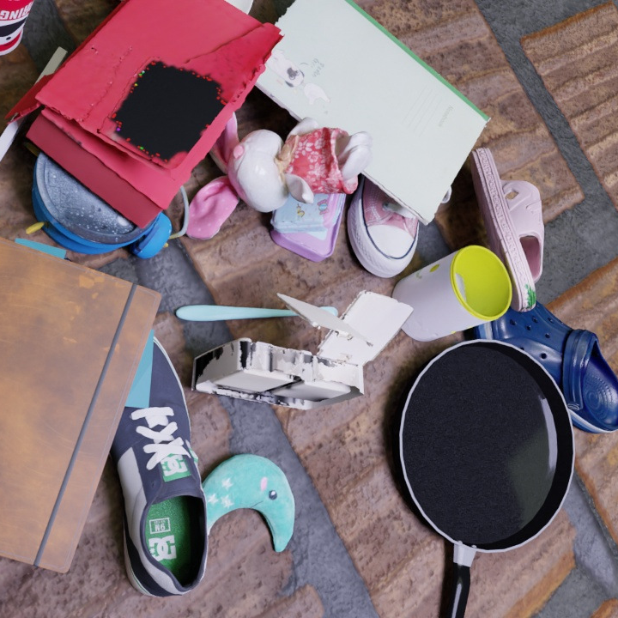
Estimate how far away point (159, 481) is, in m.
0.634
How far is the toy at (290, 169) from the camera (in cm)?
77.4
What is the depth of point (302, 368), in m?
0.673
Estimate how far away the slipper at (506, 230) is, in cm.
91.7
